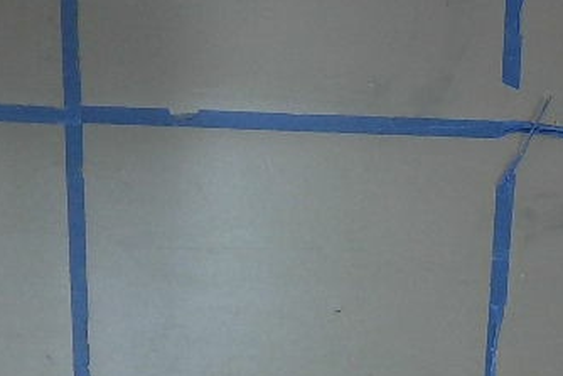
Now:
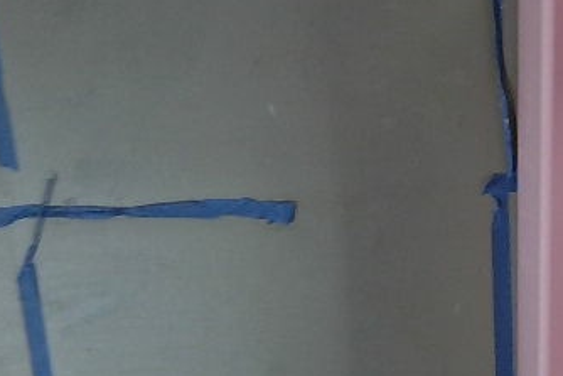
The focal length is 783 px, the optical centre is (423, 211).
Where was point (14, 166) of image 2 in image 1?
[516, 85]
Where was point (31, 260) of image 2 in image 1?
[513, 170]
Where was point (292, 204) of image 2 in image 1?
out of view
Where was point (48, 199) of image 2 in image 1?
[538, 118]
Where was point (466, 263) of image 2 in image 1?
out of view
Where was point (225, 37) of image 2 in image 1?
out of view
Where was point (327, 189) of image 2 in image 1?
out of view
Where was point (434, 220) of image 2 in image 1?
out of view
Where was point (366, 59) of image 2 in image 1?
out of view
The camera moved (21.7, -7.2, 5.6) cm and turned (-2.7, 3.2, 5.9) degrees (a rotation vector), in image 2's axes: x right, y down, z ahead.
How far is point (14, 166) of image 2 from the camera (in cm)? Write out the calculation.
In image 1: (516, 85)
Lens distortion: small
With the camera's turn undone = (516, 85) rotated by (2.7, -3.2, -5.9) degrees = (457, 41)
Disparity in x = 457 - 14 = 443 px
Pixels from centre = 457 - 423 = 34 px
Depth = (focal length · move right - pixels from centre · move ahead) / disparity = (783 · 21.7 - 34 · 5.6) / 443 = (16991.1 - 190.4) / 443 = 16800.7 / 443 = 37.9 cm
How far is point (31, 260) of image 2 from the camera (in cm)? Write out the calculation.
In image 1: (513, 170)
Lens distortion: small
With the camera's turn undone = (513, 170) rotated by (2.7, -3.2, -5.9) degrees = (463, 126)
Disparity in x = 463 - 31 = 432 px
Pixels from centre = 463 - 423 = 40 px
Depth = (focal length · move right - pixels from centre · move ahead) / disparity = (783 · 21.7 - 40 · 5.6) / 432 = (16991.1 - 224) / 432 = 16767.1 / 432 = 38.8 cm
